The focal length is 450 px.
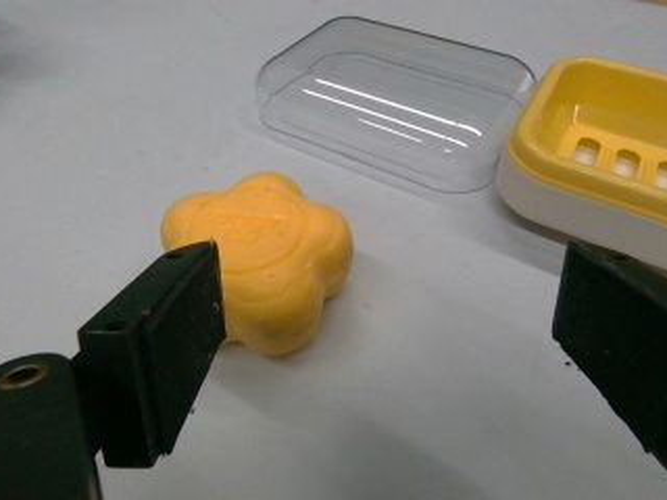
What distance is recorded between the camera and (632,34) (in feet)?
0.990

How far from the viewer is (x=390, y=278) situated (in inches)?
6.75

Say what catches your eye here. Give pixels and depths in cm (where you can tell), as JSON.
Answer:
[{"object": "clear plastic lid", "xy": [392, 103]}, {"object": "yellow soap dish", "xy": [659, 157], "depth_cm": 19.9}, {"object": "orange flower-shaped soap", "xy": [263, 255], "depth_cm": 13.5}]

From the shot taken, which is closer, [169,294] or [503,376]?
[169,294]

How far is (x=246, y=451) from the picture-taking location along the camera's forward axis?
0.132m

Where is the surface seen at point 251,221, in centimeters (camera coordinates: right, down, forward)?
(-2.6, -0.9, 14.3)

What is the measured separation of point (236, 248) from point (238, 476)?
0.064 m

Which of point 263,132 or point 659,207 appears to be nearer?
point 659,207

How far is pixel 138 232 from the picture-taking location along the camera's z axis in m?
0.190

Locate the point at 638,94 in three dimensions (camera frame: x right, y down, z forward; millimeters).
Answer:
(139, -71, 200)

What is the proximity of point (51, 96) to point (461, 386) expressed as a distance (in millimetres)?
267

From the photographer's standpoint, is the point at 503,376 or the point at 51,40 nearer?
the point at 503,376

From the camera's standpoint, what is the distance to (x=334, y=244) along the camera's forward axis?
143mm

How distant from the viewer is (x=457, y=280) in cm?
17.0

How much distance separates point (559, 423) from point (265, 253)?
0.102 meters

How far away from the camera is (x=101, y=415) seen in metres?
0.065

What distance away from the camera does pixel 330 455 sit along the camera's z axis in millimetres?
130

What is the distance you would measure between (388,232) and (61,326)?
12.5cm
